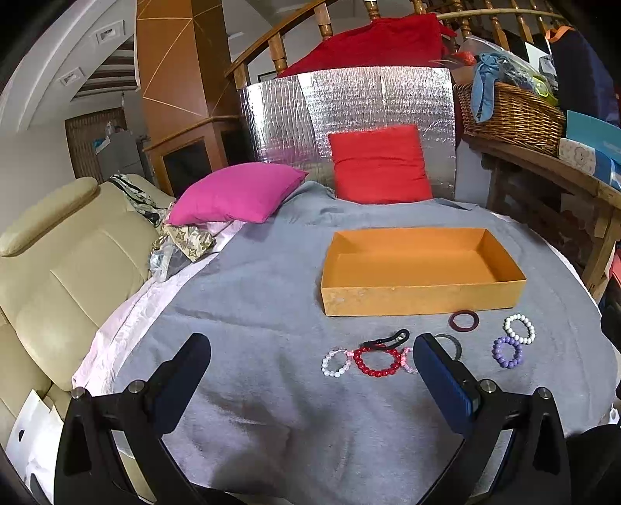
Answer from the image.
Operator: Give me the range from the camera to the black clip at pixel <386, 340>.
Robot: approximately 331 mm
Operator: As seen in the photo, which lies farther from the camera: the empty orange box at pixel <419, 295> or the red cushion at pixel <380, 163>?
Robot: the red cushion
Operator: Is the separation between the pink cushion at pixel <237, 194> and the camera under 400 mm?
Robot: no
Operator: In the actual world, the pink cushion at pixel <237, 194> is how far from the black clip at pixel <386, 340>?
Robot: approximately 527 mm
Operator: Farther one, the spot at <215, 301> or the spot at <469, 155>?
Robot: the spot at <469, 155>
